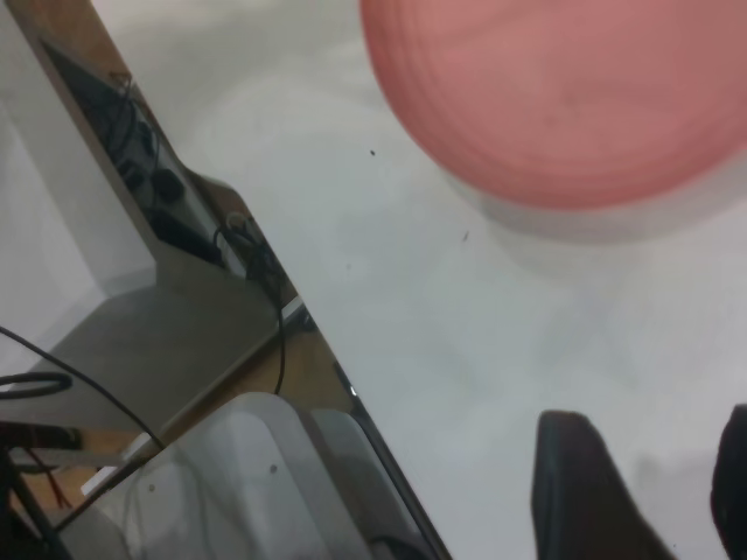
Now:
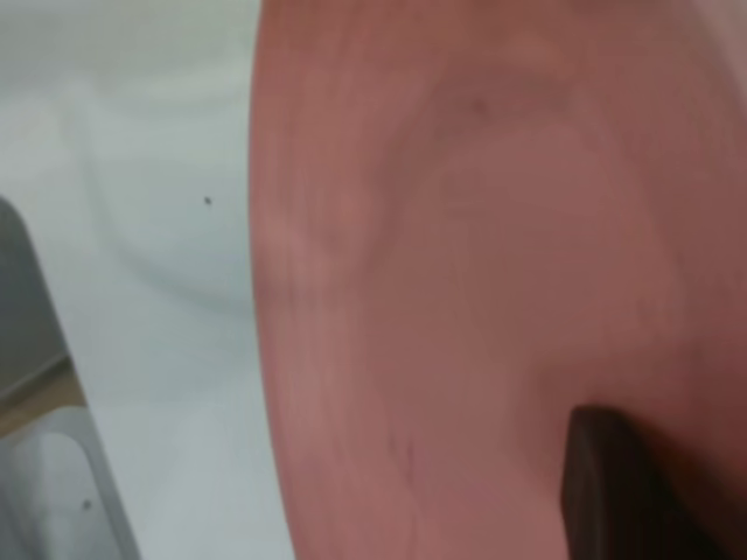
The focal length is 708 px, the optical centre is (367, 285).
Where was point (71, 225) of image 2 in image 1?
[274, 190]
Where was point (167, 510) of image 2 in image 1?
[377, 374]
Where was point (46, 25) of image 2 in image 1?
[233, 54]
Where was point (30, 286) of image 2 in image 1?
[187, 318]
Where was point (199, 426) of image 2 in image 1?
[392, 312]
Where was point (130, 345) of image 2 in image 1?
[331, 265]
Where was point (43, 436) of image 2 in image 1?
[229, 418]
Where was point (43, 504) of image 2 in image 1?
[236, 475]
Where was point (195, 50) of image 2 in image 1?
[348, 50]
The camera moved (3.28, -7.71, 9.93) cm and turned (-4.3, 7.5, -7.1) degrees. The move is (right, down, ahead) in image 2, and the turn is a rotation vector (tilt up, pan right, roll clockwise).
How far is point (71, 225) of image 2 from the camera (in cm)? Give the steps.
In image 1: (274, 190)
Lens distortion: small
Corrected for the turn = (274, 190) rotated by (4.3, -7.5, 7.1) degrees = (192, 115)
Disparity in x = 192 - 71 = 121 px
Pixels from centre = 192 - 367 = -175 px
Depth = (focal length * move right - pixels from centre * move ahead) / disparity = (708 * 3.28 - (-175) * 9.93) / 121 = (2322.24 - (-1737.75)) / 121 = 4059.99 / 121 = 33.6 cm
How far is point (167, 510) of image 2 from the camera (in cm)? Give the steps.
In image 1: (377, 374)
Lens distortion: small
Corrected for the turn = (377, 374) rotated by (4.3, -7.5, 7.1) degrees = (277, 316)
Disparity in y = 316 - 510 = -194 px
Pixels from centre = 316 - 285 = 31 px
Depth = (focal length * move down - pixels from centre * move ahead) / disparity = (708 * (-7.71) - 31 * 9.93) / (-194) = (-5458.68 - 307.83) / (-194) = -5766.51 / (-194) = 29.7 cm
